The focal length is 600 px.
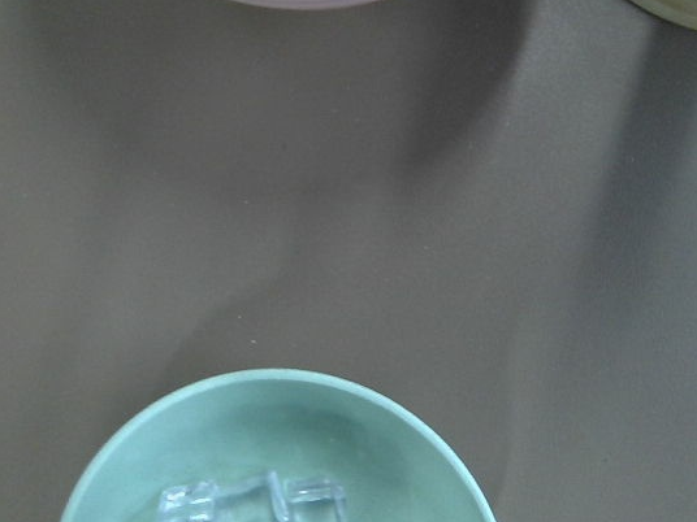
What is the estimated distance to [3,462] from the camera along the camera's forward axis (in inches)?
9.31

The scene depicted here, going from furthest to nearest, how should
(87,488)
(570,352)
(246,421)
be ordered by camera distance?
(570,352)
(246,421)
(87,488)

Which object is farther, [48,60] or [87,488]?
[48,60]

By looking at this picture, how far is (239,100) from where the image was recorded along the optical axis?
238 millimetres

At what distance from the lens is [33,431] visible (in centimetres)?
23.7

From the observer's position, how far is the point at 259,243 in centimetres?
23.5

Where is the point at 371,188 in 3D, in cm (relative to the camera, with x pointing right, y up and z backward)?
(0.9, 2.8, -23.3)

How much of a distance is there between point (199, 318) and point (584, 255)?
0.492 ft

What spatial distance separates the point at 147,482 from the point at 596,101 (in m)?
0.21

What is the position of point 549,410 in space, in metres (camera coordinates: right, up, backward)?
(0.076, -0.057, -0.226)

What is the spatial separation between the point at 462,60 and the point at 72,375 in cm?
19.6

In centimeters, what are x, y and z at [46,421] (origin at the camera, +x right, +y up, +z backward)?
(-11.9, -6.3, -23.7)

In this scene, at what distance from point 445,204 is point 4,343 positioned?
0.599 ft

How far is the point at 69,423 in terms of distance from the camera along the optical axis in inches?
9.29

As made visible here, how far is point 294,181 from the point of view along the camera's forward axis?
235 mm

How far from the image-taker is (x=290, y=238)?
0.23 metres

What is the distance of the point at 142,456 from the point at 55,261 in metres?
0.09

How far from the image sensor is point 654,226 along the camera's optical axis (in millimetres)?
227

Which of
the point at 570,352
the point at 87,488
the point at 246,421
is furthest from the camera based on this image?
the point at 570,352

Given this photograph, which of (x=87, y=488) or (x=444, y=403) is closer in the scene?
(x=87, y=488)

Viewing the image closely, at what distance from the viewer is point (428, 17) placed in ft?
0.77

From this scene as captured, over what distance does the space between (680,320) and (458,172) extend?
10.0 centimetres
